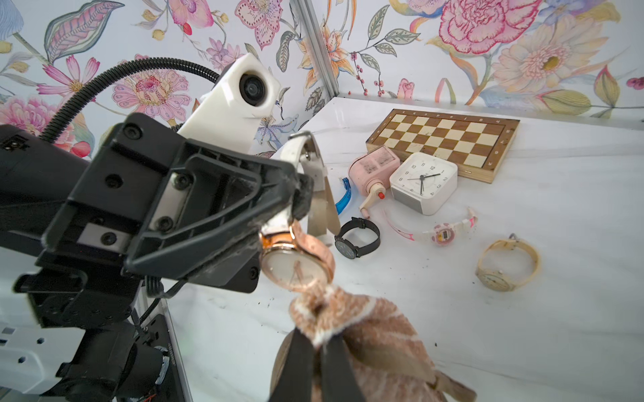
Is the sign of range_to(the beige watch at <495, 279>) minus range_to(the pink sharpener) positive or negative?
Negative.
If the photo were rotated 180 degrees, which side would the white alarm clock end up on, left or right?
Left.
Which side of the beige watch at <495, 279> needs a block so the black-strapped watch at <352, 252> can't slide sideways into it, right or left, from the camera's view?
Left.
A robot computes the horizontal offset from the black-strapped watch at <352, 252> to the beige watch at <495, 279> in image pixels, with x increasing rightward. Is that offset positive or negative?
Positive.
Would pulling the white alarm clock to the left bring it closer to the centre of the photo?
Yes.
